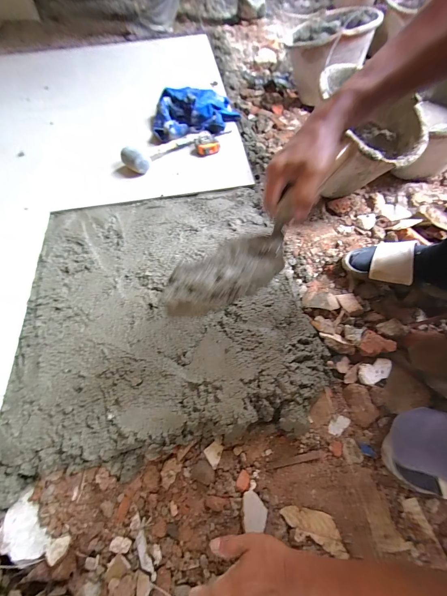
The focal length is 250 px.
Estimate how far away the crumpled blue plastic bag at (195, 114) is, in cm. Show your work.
Edge pixels: (151, 127), (239, 114)
Actual span ≈ 31.1 cm
Span in the image = √((239 - 151)² + (127 - 114)²) = 89 px
Distance = focal length · actual span / span in the image = 250 · 31.1 / 89 = 87.4 cm
